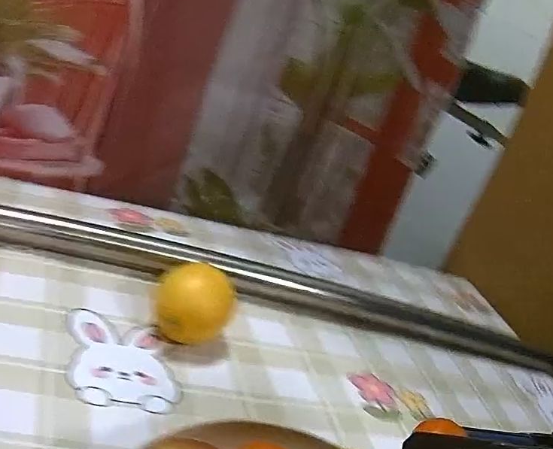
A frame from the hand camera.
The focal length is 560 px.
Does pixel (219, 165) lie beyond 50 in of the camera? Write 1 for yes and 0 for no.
0
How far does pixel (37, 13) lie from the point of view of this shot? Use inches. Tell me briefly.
Measured from the camera, pixel (37, 13) is 25 in away.
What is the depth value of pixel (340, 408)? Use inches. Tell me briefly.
Relative to the camera, pixel (340, 408) sits at a depth of 16 in.
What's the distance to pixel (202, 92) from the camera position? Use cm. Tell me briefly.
Looking through the camera, pixel (202, 92) is about 76 cm away.
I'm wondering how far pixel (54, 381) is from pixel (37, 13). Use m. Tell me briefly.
Pixel (37, 13) and pixel (54, 381) are 0.51 m apart.
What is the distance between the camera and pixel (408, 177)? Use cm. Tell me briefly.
From the viewpoint of this photo, pixel (408, 177) is 95 cm away.
